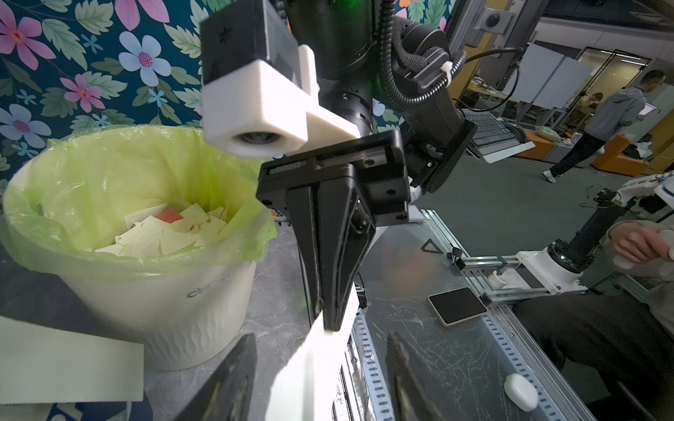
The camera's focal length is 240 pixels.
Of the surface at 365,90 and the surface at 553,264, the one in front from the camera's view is the surface at 365,90.
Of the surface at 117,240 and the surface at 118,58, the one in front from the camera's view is the surface at 117,240.
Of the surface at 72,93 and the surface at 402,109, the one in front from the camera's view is the surface at 402,109.
